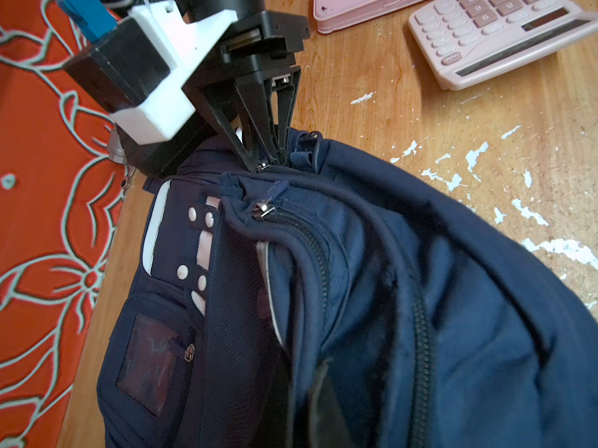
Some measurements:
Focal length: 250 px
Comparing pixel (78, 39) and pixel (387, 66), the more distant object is pixel (78, 39).
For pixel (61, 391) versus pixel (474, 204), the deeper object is pixel (61, 391).
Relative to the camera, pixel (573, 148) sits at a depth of 8.7 inches.
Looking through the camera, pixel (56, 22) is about 15.1 inches away.
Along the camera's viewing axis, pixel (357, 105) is 12.4 inches out.
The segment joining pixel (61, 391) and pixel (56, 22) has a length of 21.4 inches.
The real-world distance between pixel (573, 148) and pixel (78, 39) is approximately 26.8 inches.
